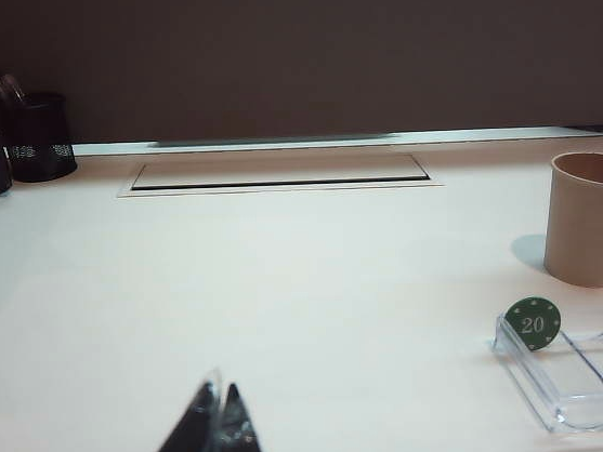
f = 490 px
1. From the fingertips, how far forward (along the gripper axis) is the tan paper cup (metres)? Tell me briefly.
0.264 meters.
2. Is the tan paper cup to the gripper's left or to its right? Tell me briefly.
Right, that's it.
